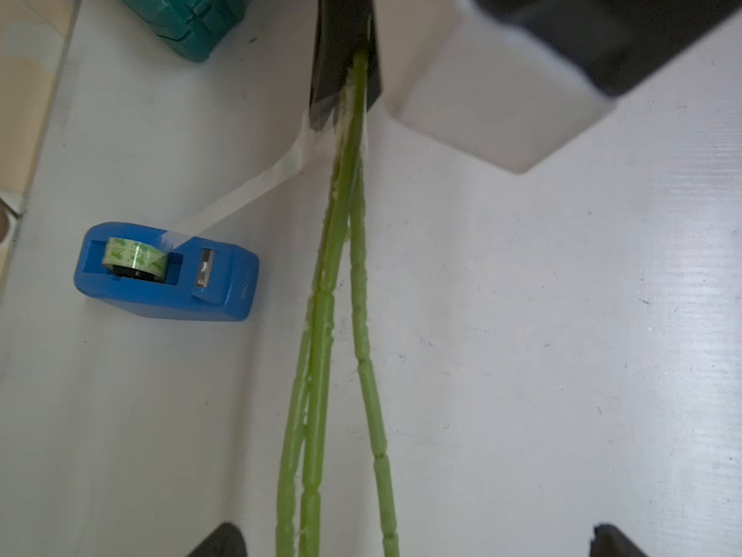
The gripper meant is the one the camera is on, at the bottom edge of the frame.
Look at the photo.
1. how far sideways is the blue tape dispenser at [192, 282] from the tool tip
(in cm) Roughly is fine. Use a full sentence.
Laterally, the blue tape dispenser at [192, 282] lies away from the gripper tips by 16 centimeters left.
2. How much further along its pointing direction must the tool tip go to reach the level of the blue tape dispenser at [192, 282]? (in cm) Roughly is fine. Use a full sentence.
Along the gripper's pointing direction, the blue tape dispenser at [192, 282] lies ahead of the fingertips by 20 centimeters.
